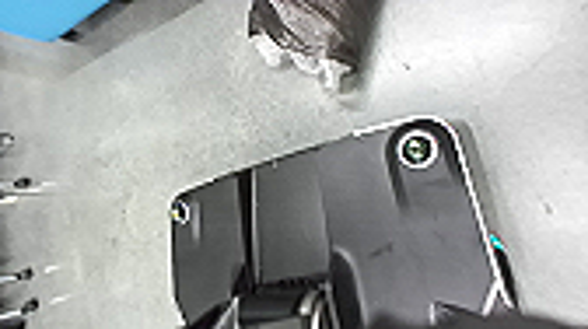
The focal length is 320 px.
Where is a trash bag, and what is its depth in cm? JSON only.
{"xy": [309, 33], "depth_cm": 71.8}
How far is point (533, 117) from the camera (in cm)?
63.9
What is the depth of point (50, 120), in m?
1.748
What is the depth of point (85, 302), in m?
1.523
